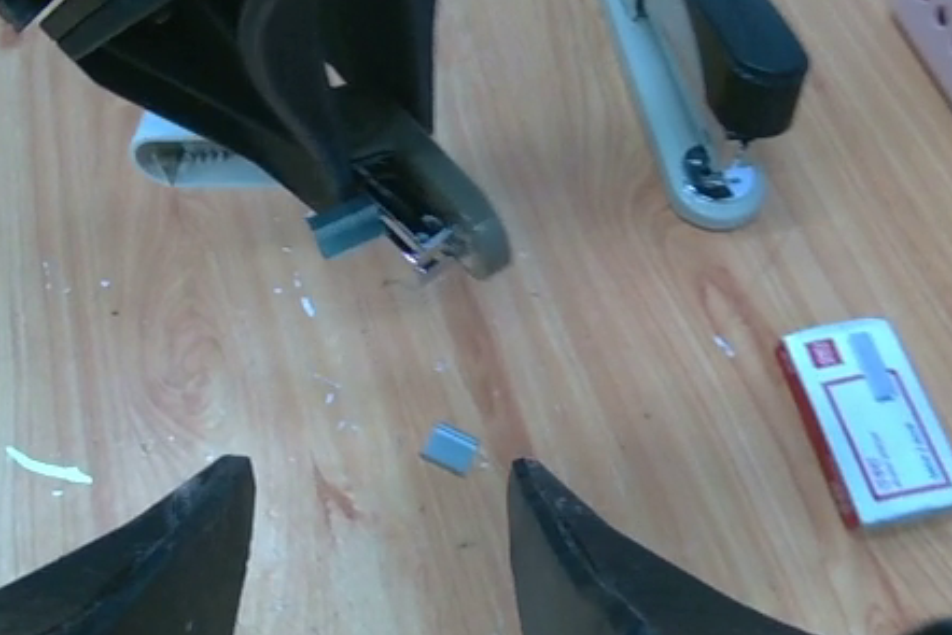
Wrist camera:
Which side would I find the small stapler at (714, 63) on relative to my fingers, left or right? Right!
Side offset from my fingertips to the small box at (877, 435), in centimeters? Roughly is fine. Around 16 cm to the right.
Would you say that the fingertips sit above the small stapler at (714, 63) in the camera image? No.
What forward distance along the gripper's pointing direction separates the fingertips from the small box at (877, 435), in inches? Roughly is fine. 3 in in the pointing direction.
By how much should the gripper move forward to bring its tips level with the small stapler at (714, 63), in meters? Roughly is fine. 0.18 m in the pointing direction.
